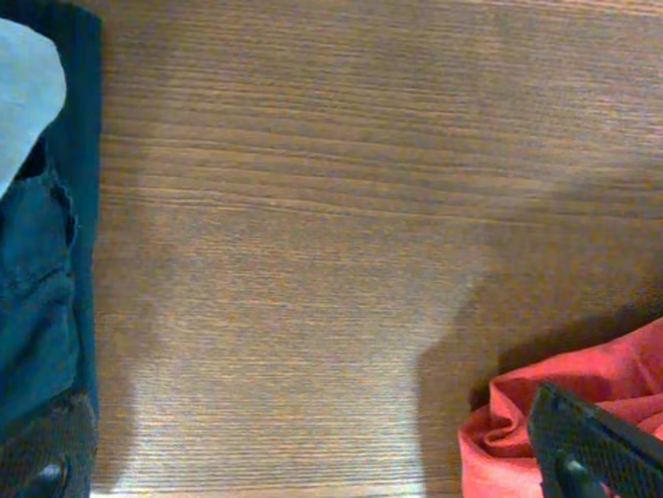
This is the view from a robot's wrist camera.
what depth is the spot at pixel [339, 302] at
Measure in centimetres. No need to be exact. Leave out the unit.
22

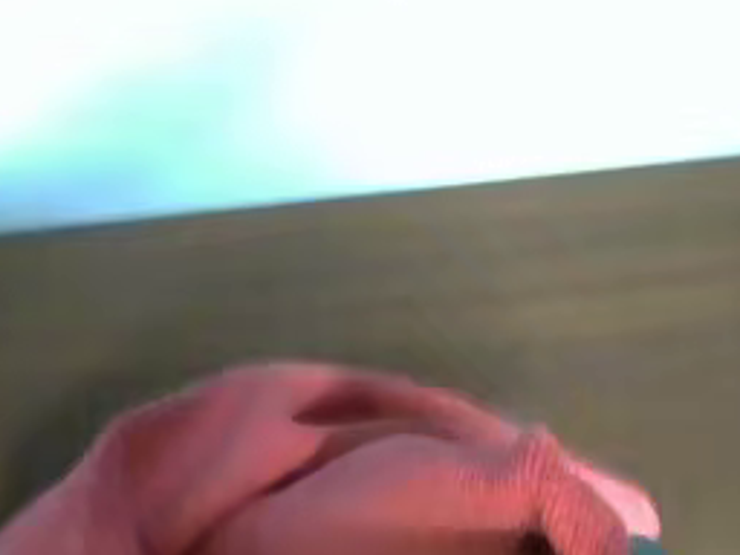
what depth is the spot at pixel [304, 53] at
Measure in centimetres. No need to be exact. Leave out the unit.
68

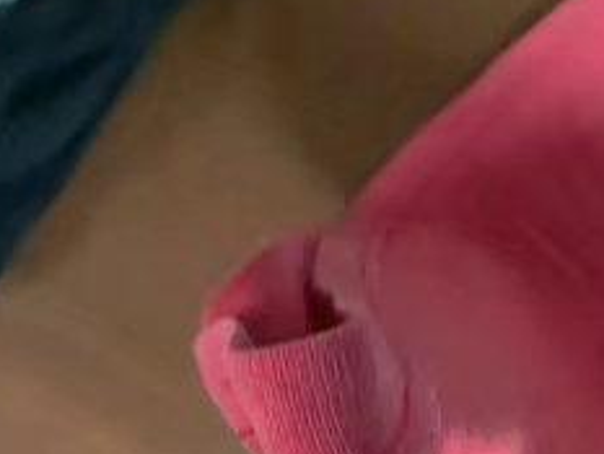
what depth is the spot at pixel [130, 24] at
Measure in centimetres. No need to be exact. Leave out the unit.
32

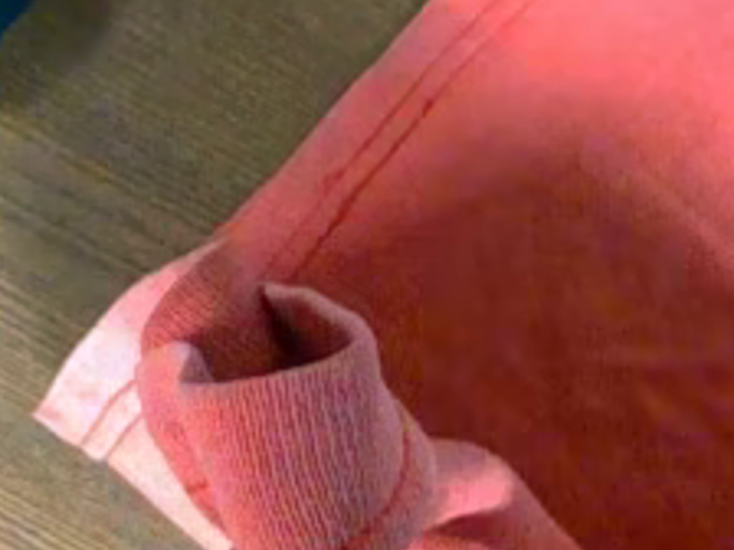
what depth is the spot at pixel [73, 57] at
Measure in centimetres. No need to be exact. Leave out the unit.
25

